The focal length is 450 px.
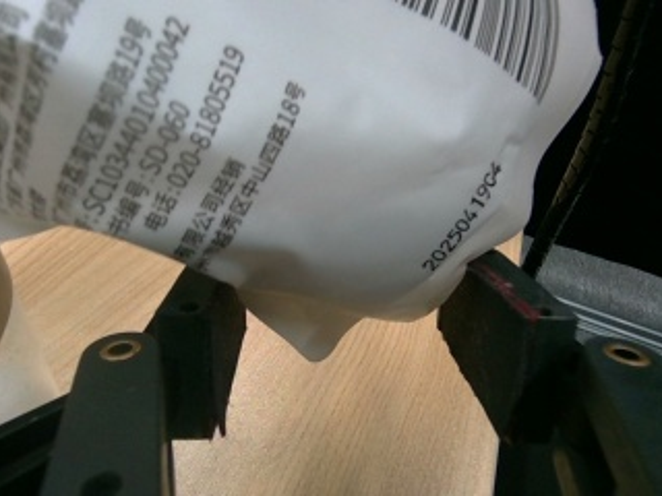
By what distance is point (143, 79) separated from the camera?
0.055 metres

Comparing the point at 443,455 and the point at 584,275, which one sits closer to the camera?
the point at 443,455

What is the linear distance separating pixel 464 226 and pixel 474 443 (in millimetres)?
110

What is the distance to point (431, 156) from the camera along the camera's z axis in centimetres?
7.2

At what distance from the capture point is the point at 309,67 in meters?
0.062

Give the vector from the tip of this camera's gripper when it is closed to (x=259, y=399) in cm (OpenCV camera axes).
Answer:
(-2.7, 4.7, 4.2)

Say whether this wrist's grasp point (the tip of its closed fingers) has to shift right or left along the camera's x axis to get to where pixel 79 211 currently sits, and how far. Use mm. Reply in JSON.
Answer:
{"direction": "left", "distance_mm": 40}

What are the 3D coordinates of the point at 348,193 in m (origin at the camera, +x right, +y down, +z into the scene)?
(0.003, -0.009, 0.071)

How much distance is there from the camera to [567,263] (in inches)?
46.75

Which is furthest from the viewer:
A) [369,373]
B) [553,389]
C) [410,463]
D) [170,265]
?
[170,265]

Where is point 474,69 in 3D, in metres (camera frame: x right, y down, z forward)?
(0.022, -0.028, 0.071)

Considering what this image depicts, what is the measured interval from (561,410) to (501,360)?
0.036 ft

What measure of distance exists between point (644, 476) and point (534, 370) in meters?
0.024

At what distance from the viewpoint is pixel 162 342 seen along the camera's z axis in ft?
0.229

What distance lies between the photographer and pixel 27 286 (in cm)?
18.0

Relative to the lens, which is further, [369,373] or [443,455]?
[369,373]

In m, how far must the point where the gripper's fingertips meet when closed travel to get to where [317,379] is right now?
0.067

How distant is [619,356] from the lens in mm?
69

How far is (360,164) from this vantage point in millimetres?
65

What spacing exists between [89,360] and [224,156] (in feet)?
0.115

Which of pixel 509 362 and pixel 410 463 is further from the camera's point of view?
pixel 410 463

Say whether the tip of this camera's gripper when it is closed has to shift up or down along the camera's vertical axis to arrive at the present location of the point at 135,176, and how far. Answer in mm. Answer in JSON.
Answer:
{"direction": "up", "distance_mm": 17}

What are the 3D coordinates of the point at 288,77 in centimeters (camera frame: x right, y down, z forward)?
(-0.6, -2.3, 6.1)

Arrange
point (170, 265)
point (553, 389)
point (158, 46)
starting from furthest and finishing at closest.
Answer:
point (170, 265), point (553, 389), point (158, 46)

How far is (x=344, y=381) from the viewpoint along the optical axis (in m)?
0.166

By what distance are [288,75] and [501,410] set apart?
6.5 centimetres

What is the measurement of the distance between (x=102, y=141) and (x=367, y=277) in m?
0.049
